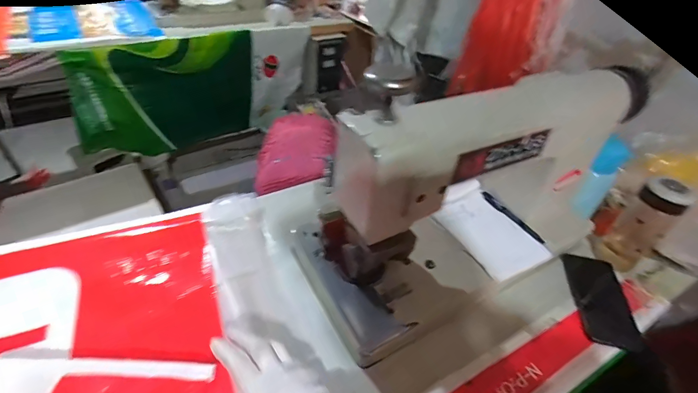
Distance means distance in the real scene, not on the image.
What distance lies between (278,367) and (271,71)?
1579mm

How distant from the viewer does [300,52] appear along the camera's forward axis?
1683 millimetres

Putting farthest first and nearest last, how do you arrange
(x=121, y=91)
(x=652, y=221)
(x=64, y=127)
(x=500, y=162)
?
(x=64, y=127) > (x=121, y=91) > (x=652, y=221) > (x=500, y=162)

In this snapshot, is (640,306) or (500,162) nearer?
(500,162)

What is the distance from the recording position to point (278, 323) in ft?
1.692

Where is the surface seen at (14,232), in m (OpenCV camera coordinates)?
(-1.099, 0.118, 1.179)

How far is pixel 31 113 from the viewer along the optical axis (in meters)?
2.010

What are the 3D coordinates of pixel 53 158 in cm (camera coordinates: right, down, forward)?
(-137.3, -17.8, 167.0)

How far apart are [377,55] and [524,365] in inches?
56.63

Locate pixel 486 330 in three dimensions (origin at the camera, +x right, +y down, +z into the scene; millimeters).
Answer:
(196, 190, 512)

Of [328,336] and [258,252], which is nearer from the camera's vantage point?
[328,336]

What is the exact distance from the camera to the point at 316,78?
1762mm

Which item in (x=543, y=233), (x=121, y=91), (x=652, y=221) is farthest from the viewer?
(x=121, y=91)

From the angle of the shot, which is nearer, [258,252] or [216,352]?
[216,352]

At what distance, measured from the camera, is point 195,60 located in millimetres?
1421

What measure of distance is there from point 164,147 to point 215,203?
117.3cm

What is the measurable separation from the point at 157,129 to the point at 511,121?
1.446 meters

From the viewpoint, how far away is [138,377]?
38.2 centimetres

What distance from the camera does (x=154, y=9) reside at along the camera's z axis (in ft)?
4.753

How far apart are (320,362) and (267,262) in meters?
0.189

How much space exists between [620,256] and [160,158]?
1.739 metres

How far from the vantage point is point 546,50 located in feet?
3.442

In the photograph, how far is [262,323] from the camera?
1.626 ft
